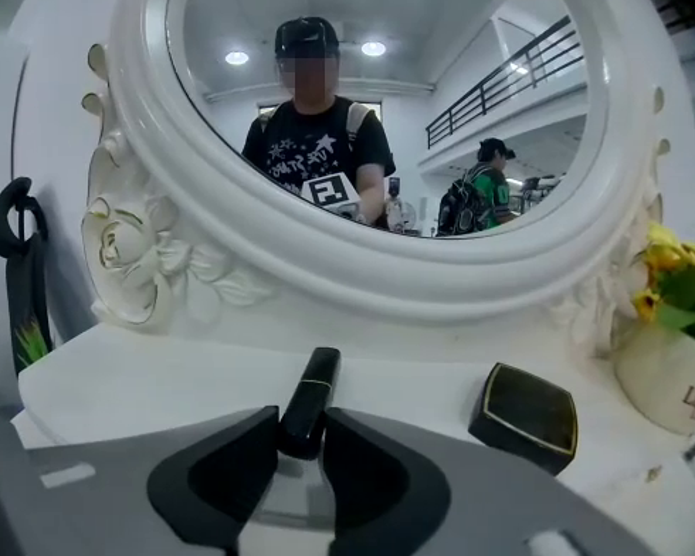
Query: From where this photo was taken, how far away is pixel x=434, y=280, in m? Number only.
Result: 0.131
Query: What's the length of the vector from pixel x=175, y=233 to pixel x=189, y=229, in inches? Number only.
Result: 0.6
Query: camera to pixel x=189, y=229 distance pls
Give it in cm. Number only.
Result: 13.4
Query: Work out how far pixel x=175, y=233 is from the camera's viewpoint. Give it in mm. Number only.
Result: 136
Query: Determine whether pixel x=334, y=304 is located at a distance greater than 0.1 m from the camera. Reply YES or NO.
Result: YES
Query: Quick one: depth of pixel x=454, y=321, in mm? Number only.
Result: 149
